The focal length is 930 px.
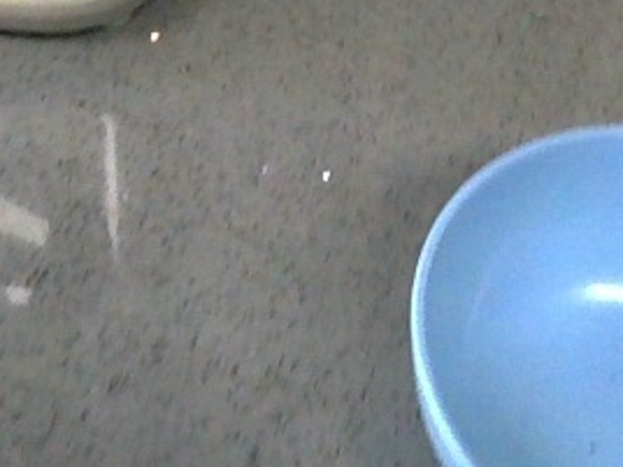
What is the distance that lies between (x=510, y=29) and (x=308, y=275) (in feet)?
0.49

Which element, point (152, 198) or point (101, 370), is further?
point (152, 198)

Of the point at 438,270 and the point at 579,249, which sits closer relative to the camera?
the point at 438,270

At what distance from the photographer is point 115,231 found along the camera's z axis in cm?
29.7

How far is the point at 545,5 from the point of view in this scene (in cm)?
38.7

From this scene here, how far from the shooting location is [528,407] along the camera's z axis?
10.16 inches

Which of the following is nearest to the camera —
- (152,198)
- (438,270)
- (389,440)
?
(438,270)

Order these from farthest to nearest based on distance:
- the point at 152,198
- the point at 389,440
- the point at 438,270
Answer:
the point at 152,198
the point at 389,440
the point at 438,270

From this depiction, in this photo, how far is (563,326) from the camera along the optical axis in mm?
270

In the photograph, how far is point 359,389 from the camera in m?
0.27

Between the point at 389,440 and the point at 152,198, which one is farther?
the point at 152,198

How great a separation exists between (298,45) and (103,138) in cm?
8.6

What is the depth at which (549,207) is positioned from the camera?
0.849 ft

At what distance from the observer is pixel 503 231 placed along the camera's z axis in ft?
0.83

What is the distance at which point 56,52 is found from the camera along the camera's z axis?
1.143ft

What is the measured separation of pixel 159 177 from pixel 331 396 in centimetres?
10.0

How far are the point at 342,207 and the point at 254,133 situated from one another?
0.04 metres

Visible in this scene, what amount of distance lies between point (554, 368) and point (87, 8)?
0.647 feet

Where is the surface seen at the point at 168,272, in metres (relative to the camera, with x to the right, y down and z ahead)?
(-0.045, 0.013, 0.288)

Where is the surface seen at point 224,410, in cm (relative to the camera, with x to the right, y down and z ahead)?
(-2.5, 5.0, 25.8)

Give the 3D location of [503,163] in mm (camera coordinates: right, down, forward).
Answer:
(49, -18, 244)

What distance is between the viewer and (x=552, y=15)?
0.38m

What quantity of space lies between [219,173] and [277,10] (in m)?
0.09
